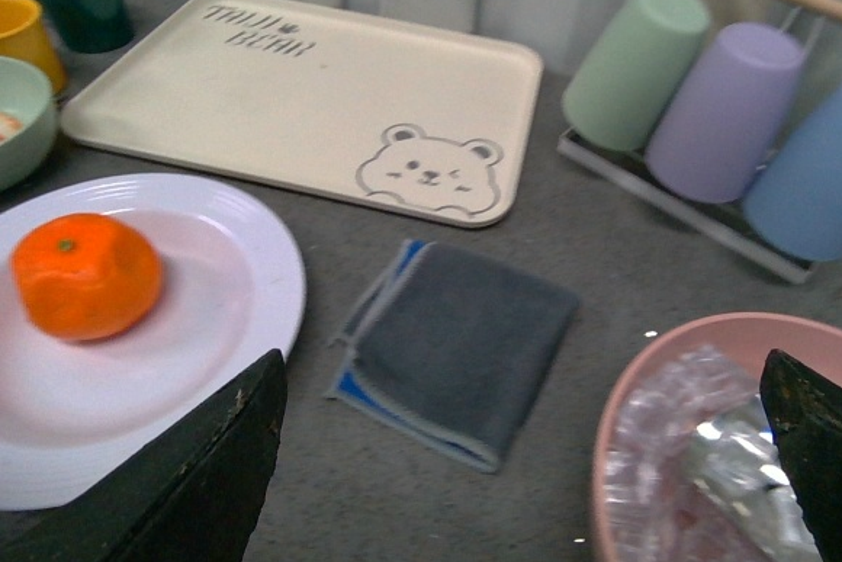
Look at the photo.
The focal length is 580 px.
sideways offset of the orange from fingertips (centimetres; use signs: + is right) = -22
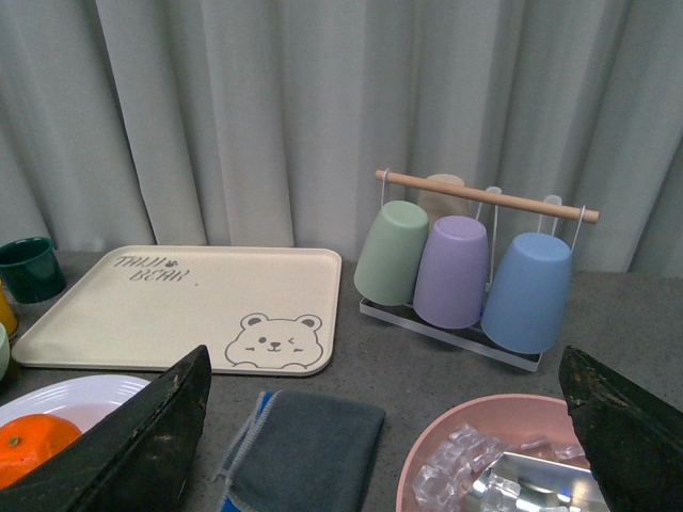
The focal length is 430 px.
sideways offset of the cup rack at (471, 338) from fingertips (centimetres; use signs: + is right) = +14
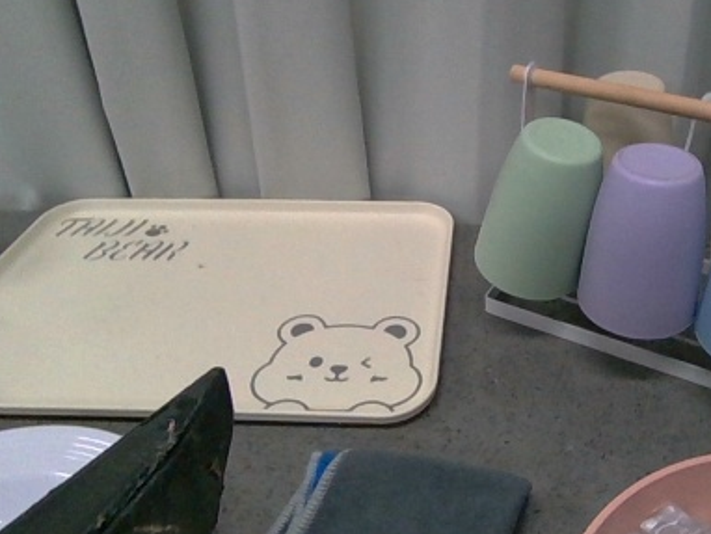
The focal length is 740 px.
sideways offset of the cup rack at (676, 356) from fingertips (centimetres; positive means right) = +14
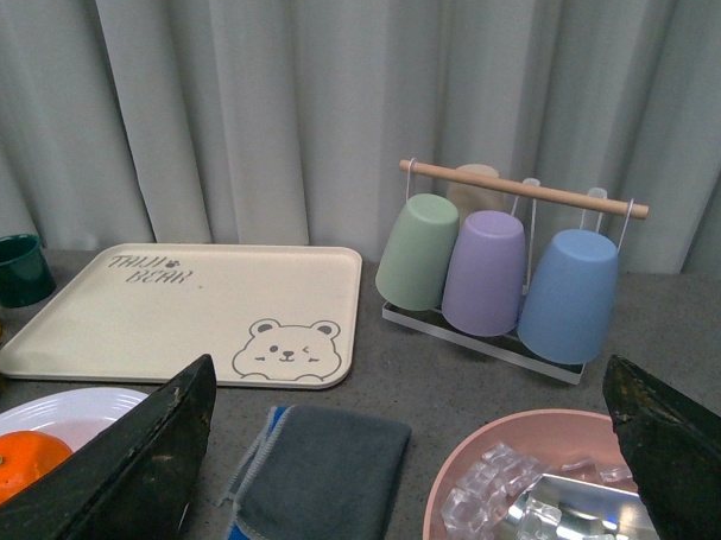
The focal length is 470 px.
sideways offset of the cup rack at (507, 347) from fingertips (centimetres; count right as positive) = +15
